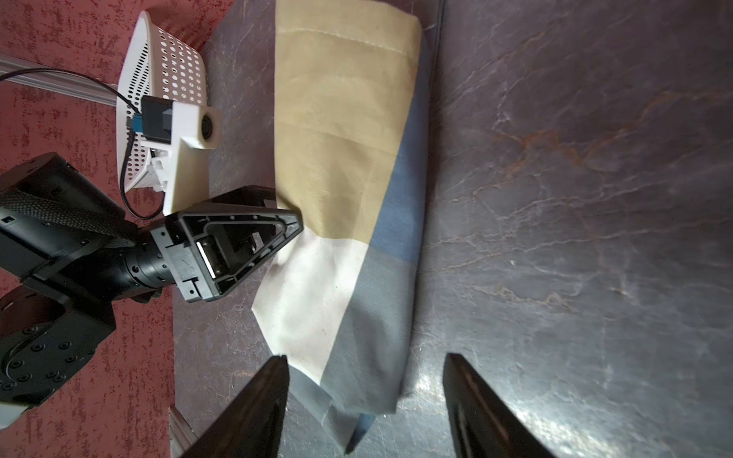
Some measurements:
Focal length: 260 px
Report the depth value at the point at 536,256. [metres] Roughly is fine. The camera is 0.15 metres from the point at 536,256.
Work out how far the point at 145,236 is from the camera's viewpoint. [metres] Roughly is fine. Looks like 0.23 metres.
How far off is the point at 154,323 from whoever took this picture? [metres] Roughly is fine. I'd estimate 0.66 metres.
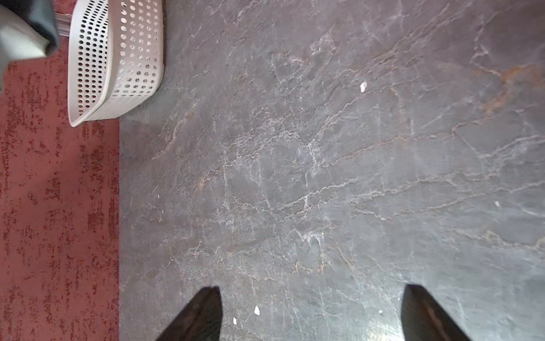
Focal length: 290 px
Report the depth value at the point at 466,307. [metres] Roughly is fine. The camera is 0.17 metres from the point at 466,307.
Work out how far the point at 136,275 is from the camera's viewpoint. [metres] Roughly is fine. Looks like 0.64 metres.
How far off is the point at 333,286 from whoever took this picture? [metres] Roughly is fine. I'd estimate 0.25 metres.
